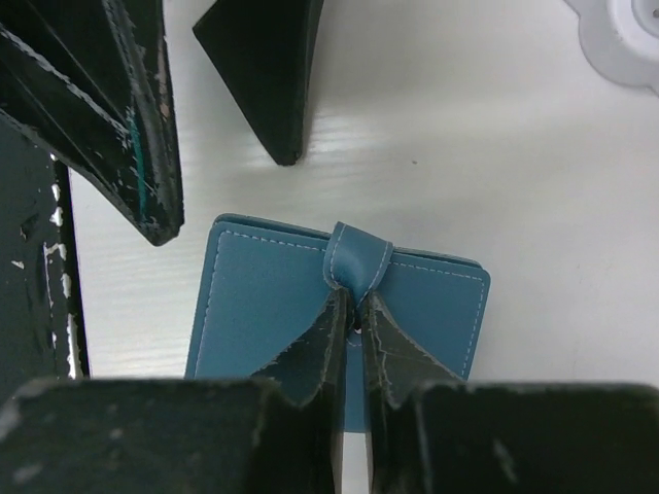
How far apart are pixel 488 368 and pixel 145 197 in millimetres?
174

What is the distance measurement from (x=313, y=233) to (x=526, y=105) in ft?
0.48

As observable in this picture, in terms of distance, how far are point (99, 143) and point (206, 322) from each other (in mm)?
64

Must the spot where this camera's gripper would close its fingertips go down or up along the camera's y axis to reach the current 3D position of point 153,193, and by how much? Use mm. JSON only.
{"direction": "up", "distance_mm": 33}

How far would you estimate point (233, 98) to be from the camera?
0.751 feet

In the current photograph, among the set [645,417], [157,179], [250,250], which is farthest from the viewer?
[250,250]

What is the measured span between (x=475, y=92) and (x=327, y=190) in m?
0.09

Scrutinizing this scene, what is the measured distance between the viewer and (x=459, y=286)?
0.527ft

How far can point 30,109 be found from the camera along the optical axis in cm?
12.9

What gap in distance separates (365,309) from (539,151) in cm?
15.4

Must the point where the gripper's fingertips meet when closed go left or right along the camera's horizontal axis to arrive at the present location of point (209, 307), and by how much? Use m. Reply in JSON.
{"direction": "left", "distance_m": 0.049}

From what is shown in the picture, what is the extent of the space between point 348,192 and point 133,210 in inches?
4.38

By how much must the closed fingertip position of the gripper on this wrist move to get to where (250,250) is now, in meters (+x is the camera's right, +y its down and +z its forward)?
(-0.035, -0.016, 0.002)

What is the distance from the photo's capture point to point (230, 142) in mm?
228

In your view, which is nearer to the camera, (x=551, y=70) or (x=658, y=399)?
(x=658, y=399)

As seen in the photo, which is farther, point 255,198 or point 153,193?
point 255,198

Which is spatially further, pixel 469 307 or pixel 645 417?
pixel 469 307

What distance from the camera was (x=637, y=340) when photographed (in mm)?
216

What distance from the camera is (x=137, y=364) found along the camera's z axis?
0.22 meters

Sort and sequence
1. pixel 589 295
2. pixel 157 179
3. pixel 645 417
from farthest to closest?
pixel 589 295
pixel 157 179
pixel 645 417

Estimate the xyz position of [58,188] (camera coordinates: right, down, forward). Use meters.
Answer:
(-0.133, -0.029, 0.227)

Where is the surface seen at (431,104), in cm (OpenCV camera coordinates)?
(5.3, -7.4, 22.6)

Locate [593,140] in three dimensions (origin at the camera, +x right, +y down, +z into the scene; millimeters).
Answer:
(138, -56, 223)

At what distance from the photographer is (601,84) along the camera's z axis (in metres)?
0.23

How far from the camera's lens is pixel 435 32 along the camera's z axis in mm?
229

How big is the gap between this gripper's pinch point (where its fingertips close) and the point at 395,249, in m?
0.03

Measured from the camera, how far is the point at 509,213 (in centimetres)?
22.2
